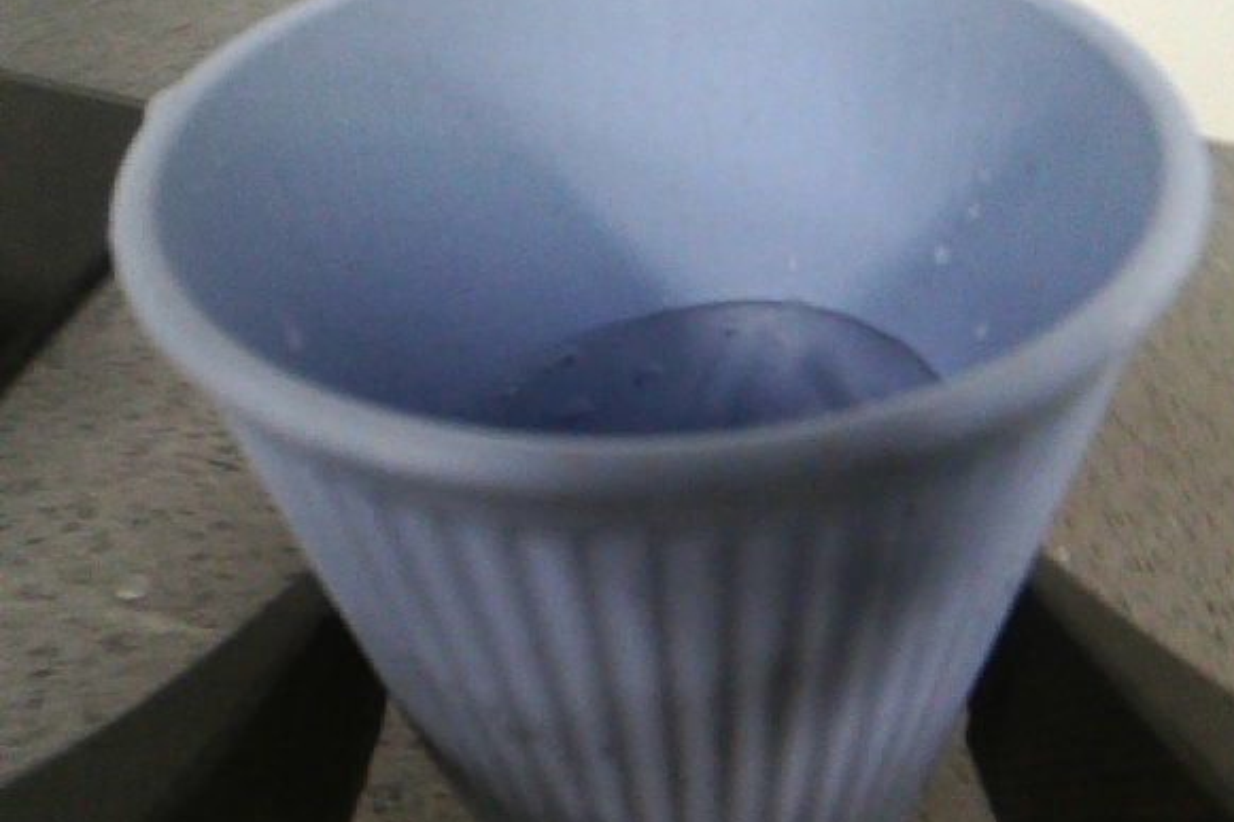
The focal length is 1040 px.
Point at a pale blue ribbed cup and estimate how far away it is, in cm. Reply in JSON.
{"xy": [672, 648], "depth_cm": 6.2}
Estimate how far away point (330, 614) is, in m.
0.10
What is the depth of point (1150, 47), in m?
0.33
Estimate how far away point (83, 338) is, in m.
0.25
